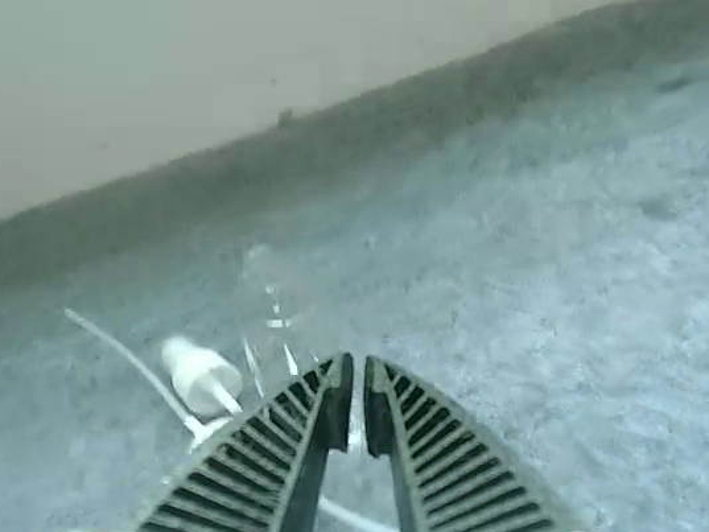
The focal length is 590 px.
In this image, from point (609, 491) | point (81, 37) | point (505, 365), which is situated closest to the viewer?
point (609, 491)

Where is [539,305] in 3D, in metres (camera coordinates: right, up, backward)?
(0.074, -0.016, -0.235)

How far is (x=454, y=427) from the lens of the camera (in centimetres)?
10.3

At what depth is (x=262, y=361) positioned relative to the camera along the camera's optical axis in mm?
260

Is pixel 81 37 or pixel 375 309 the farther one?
pixel 81 37

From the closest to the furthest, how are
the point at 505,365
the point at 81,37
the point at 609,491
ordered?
the point at 609,491 → the point at 505,365 → the point at 81,37

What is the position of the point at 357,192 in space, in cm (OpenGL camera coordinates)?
(0.2, 4.2, -33.4)

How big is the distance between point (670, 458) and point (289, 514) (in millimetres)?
139

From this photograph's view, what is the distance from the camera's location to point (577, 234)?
0.257 m

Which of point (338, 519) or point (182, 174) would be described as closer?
point (338, 519)

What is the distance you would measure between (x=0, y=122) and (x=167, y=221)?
0.443ft

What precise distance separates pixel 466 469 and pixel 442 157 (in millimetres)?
261

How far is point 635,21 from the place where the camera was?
1.245ft

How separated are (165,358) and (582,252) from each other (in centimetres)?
18.8

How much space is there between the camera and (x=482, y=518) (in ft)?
0.266

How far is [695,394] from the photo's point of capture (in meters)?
0.188

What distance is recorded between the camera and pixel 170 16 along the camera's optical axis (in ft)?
1.234

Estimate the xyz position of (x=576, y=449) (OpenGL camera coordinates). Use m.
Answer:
(0.071, -0.059, -0.188)

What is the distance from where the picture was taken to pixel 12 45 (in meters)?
0.373

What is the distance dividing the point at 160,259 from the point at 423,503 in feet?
0.932

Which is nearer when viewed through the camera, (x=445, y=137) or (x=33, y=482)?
(x=33, y=482)

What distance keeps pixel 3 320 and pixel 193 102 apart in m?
0.177

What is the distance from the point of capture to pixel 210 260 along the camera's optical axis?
1.072ft
